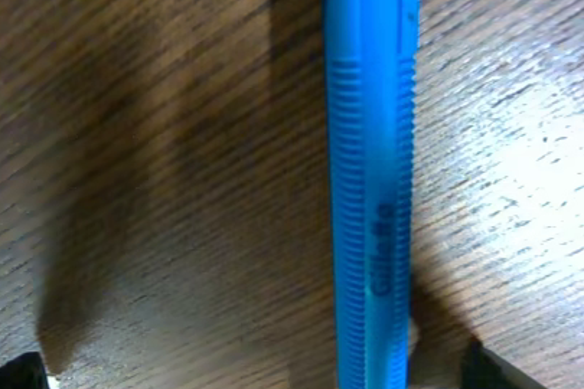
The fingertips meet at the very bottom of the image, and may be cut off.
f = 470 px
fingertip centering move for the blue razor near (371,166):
1.8 cm right; 5.0 cm up
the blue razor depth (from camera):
6.2 cm
